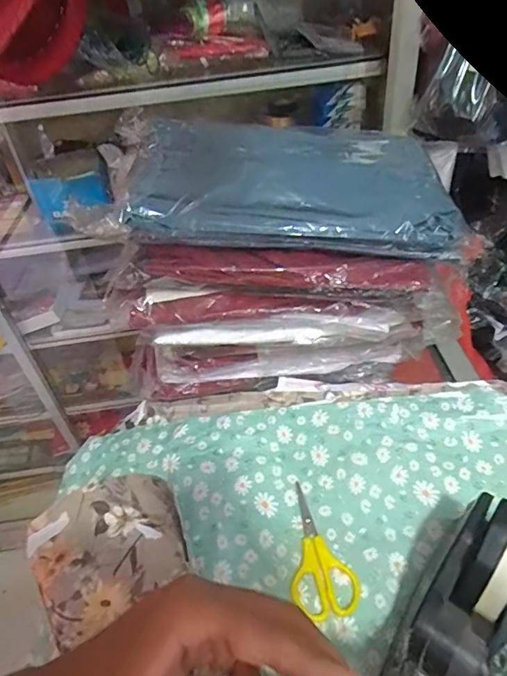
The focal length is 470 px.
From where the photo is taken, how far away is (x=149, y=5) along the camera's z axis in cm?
86.5

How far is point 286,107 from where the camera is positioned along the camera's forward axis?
96.2 cm

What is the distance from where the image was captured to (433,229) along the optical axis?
43.7 cm

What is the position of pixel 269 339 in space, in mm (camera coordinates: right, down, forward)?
(16, 1, 480)

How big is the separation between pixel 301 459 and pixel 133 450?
169 millimetres

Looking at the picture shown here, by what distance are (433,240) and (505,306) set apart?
2.653 feet

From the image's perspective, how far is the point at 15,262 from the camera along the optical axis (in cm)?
101.1

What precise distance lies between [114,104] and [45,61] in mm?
121

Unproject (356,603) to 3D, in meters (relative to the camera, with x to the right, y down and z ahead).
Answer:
(0.081, 0.208, 0.366)

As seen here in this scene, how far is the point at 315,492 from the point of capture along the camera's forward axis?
432mm

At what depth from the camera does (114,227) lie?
453 millimetres

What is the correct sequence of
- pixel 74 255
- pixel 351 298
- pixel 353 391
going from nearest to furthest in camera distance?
pixel 351 298 < pixel 353 391 < pixel 74 255

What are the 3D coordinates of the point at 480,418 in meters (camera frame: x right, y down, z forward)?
(0.221, 0.079, 0.455)

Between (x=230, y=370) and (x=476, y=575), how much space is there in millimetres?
295

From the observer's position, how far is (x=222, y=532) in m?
0.406

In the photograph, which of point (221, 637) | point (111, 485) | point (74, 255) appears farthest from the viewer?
point (74, 255)

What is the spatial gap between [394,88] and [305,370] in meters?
0.475

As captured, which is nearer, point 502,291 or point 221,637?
point 221,637

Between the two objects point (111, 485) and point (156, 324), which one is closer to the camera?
point (111, 485)

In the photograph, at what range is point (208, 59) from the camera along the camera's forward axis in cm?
70.3

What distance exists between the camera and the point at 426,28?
641 millimetres

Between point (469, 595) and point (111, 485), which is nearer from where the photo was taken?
point (469, 595)

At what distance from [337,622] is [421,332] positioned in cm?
27.8
